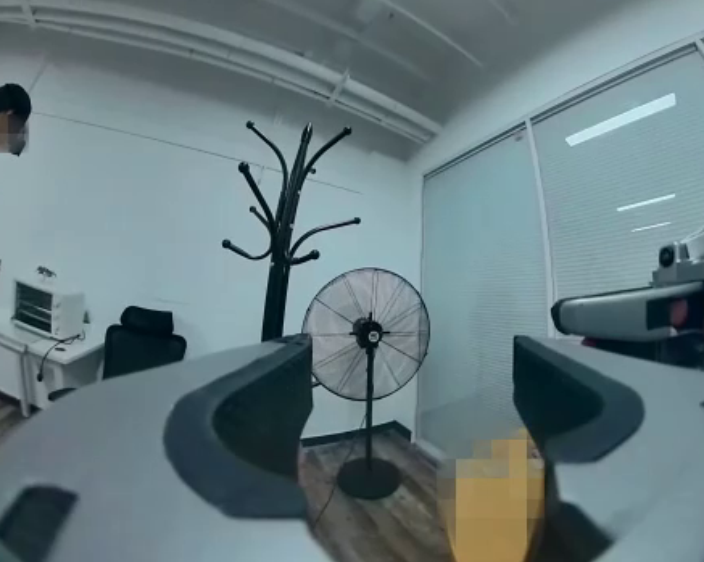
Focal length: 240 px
how far away is the point at (514, 231) from the camera in this shot
No need to be exact. about 1.2 m
Which one's further back, the point at (427, 33) or the point at (582, 142)? the point at (427, 33)
What's the depth of the point at (210, 219) in this frame? No need to be exact. about 1.7 m
how far away is the point at (538, 82) from the camera in this shot
No need to be exact. about 0.9 m
Give me the range from the camera to the point at (467, 89). No need to be exact. about 1.5 m
If I'm looking through this camera, how far away is the point at (463, 342)? No need to be exact. about 1.5 m
Determine the distance from the point at (427, 33) to the point at (467, 89). No need to be exact. about 0.8 m
